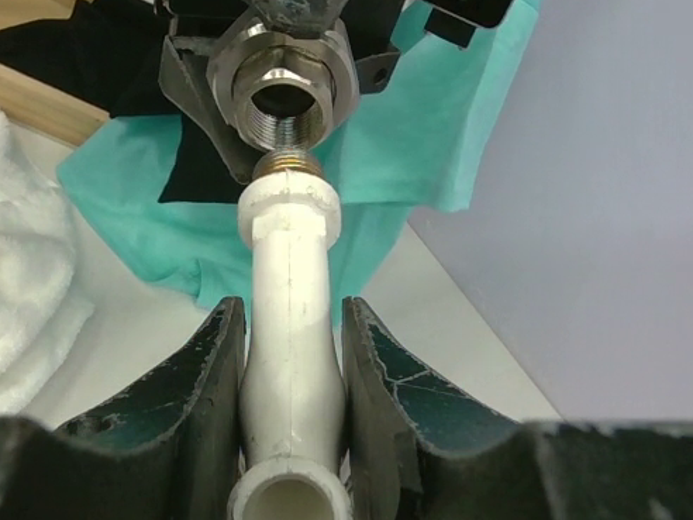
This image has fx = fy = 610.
Q: How far is point (x=38, y=143) from where the picture was taken? In millimetres, please. No need to be exact. Just the number.
A: 590
Q: depth of point (x=614, y=295)
In millimetres, please. No need to be exact. Just the number.
A: 679
Q: What margin of depth does point (x=558, y=407) have over point (x=234, y=227)? In millimetres, please. No need to be exact. Just the number.
A: 124
